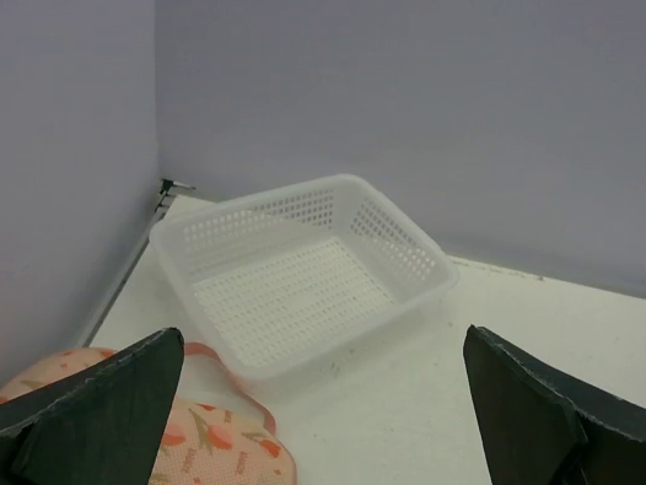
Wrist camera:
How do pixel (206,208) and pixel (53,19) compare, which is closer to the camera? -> Should be pixel (53,19).
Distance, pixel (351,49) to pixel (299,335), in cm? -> Best guess: 39.6 cm.
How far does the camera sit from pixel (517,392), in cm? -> Around 10.2 cm.
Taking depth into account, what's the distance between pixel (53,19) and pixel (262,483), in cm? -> I'd say 46.6 cm.
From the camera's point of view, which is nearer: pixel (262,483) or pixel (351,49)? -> Pixel (262,483) is in front.
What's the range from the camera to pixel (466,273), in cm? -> It's about 80.1 cm away.
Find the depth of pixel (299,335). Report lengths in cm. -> It's 64.1 cm away.
